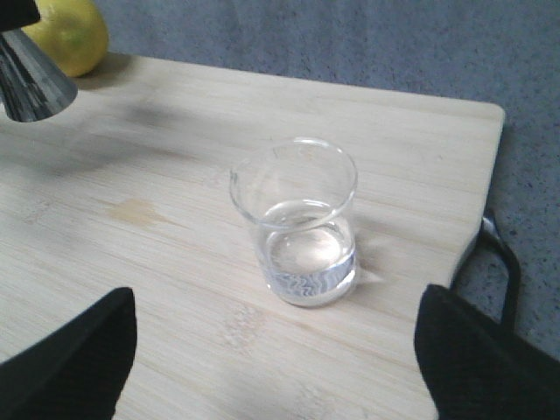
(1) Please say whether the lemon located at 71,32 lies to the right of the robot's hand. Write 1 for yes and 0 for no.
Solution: 0
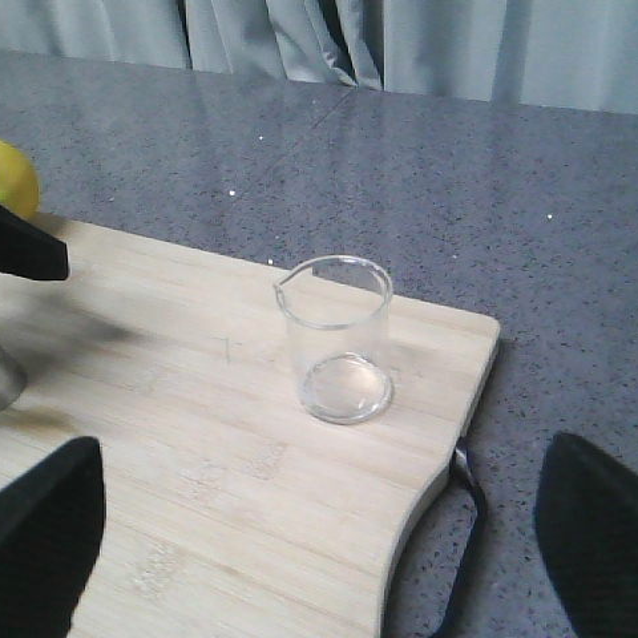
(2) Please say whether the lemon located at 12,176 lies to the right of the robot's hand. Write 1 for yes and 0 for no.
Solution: 0
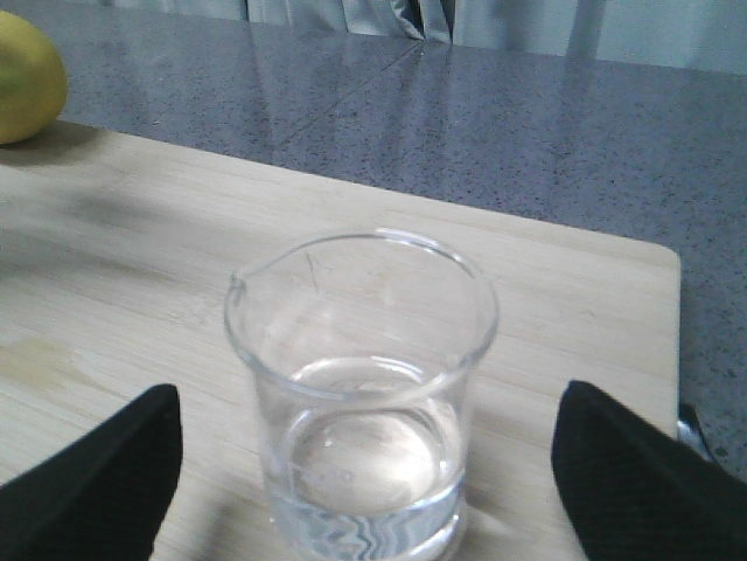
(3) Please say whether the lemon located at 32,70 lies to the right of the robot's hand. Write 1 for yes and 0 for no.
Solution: 0
